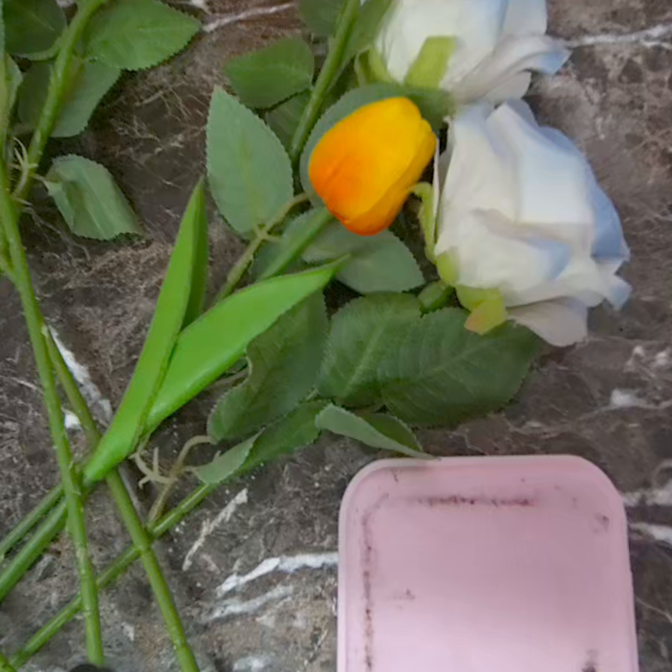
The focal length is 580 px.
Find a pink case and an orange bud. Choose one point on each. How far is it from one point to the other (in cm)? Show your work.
Pink case: pixel (492, 655), depth ≈ 17.6 cm
Orange bud: pixel (369, 160), depth ≈ 19.4 cm
Difference in the image plane ≈ 15.2 cm
Depth difference = 19.4 - 17.6 = 1.8 cm
Total distance = √(difference in the image plane² + depth difference²) = √(15.2² + 1.8²) = 15.3 cm
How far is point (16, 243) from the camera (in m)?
0.232
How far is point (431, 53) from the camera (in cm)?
19.6
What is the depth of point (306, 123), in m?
0.221
